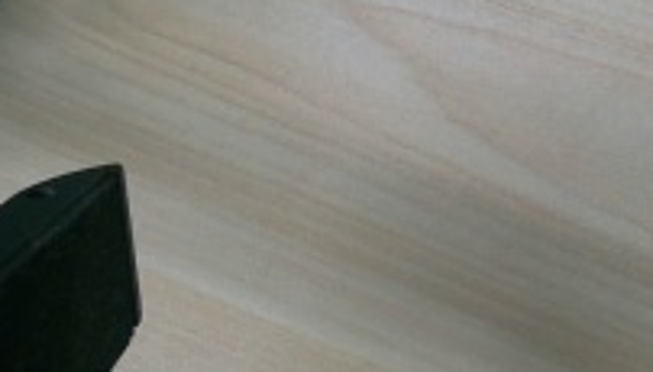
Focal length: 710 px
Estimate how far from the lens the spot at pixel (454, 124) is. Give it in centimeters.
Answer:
15cm
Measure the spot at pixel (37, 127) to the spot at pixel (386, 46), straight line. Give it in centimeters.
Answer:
8cm
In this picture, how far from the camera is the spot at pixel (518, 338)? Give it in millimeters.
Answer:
141mm
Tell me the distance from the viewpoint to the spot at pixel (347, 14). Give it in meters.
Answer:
0.16m
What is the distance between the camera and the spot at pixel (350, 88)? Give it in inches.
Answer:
6in
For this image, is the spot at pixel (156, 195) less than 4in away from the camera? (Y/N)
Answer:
N
